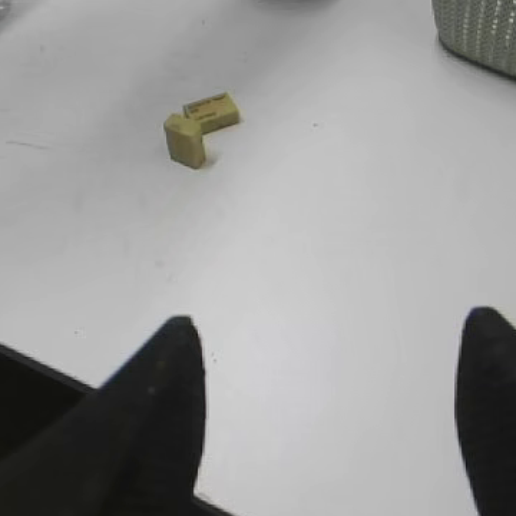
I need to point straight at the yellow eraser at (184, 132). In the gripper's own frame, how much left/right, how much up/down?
86 millimetres to the left; 56 millimetres down
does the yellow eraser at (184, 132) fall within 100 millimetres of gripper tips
no
